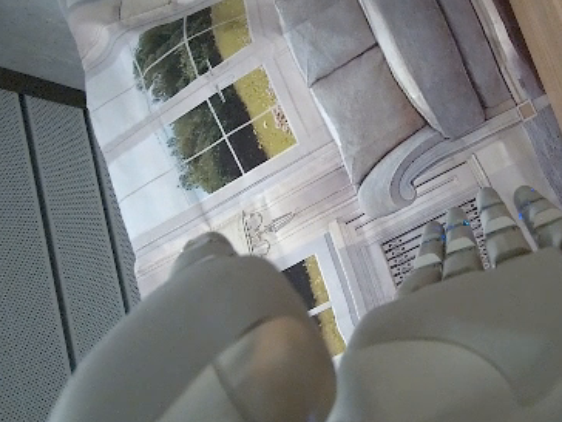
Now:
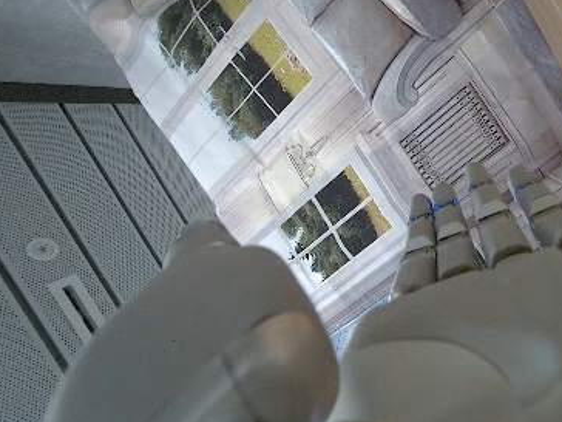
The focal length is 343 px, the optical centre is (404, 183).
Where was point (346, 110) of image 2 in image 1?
[326, 189]
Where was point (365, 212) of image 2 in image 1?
[318, 322]
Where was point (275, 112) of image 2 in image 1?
[242, 169]
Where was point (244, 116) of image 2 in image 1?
[204, 164]
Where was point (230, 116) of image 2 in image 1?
[188, 160]
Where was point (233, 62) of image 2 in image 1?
[210, 101]
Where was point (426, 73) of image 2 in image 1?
[431, 172]
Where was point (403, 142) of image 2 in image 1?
[386, 246]
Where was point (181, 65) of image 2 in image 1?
[150, 89]
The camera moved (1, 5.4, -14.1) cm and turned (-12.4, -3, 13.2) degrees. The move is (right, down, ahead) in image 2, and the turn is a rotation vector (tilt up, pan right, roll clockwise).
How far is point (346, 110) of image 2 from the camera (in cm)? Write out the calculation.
Match in image 1: (326, 189)
Lens distortion: small, but non-square pixels can throw off triangulation
Estimated depth ~ 78.3 cm
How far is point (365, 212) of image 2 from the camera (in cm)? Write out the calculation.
Match in image 1: (318, 322)
Lens distortion: small, but non-square pixels can throw off triangulation
Estimated depth ~ 80.0 cm
